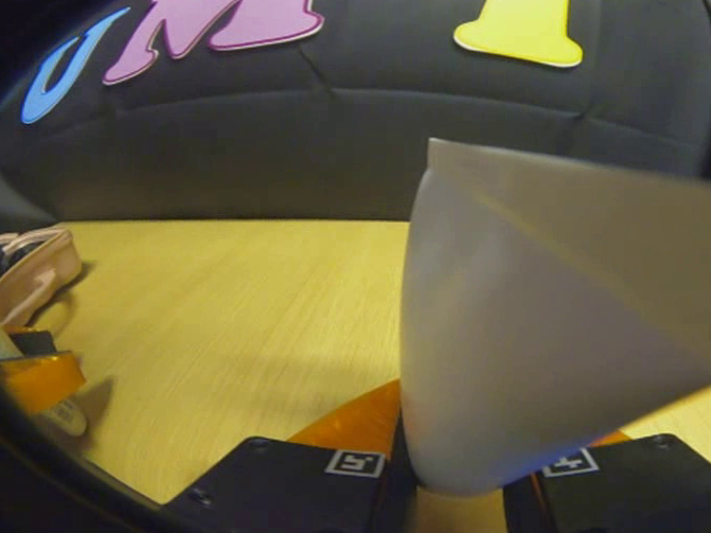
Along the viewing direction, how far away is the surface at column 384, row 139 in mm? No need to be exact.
367 mm.
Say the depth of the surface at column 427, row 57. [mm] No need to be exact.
286 mm.
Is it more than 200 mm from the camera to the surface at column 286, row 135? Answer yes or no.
Yes.
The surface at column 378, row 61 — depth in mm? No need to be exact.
298 mm.
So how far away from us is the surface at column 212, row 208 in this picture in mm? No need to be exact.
477 mm.
